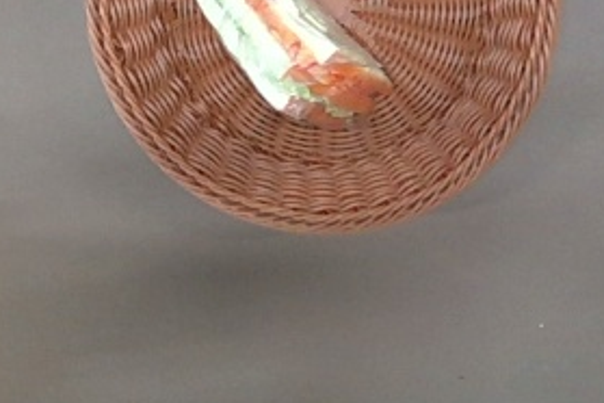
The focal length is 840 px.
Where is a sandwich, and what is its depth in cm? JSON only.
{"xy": [284, 27], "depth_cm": 47.1}
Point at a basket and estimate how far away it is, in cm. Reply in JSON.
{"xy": [473, 107], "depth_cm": 55.8}
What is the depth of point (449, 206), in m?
0.611
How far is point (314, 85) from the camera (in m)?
0.461
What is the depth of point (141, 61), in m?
0.551
